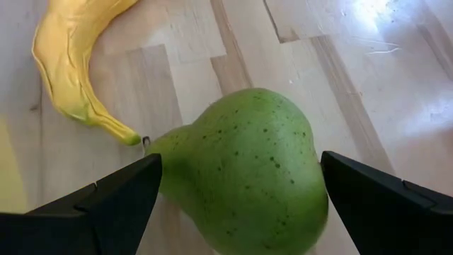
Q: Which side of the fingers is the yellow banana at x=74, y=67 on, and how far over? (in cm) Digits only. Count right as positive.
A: -10.0
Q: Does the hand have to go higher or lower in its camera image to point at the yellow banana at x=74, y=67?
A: up
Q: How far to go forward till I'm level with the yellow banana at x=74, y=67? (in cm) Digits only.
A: 4.4
